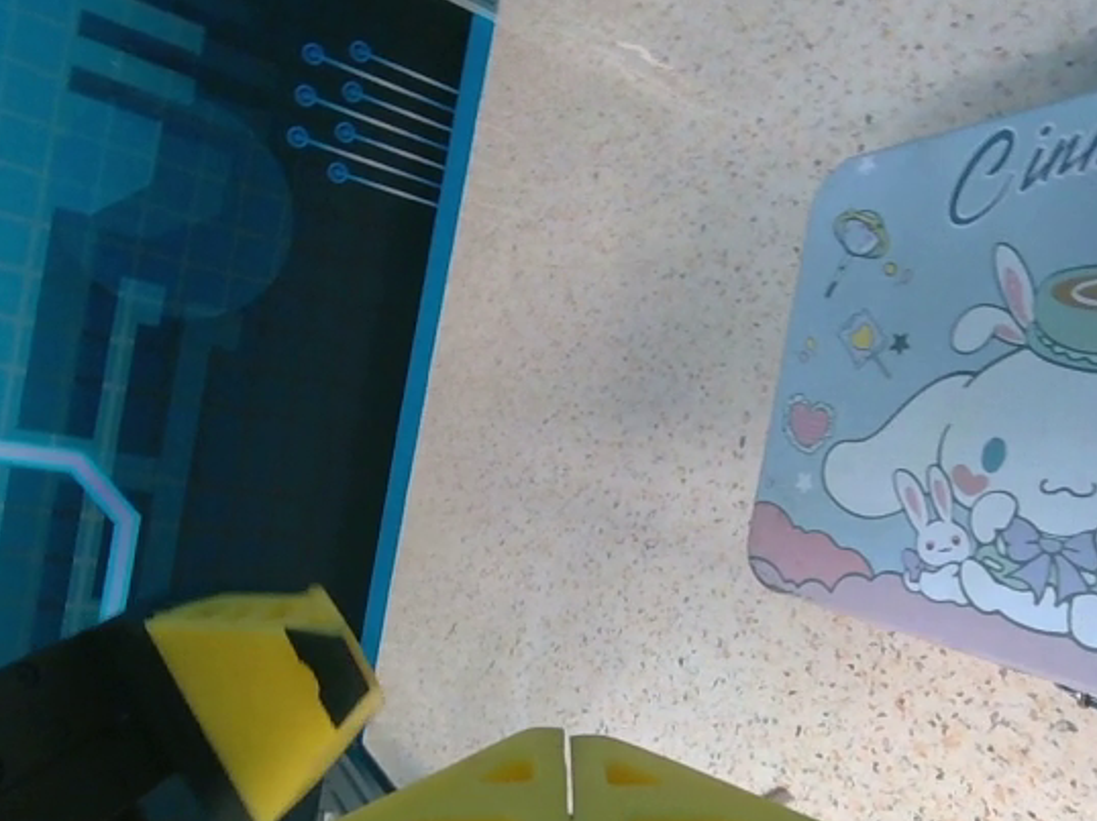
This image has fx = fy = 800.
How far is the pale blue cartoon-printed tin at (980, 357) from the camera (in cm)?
19.5
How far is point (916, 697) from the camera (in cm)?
26.9
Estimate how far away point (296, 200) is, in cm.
70.0
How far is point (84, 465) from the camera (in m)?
0.640
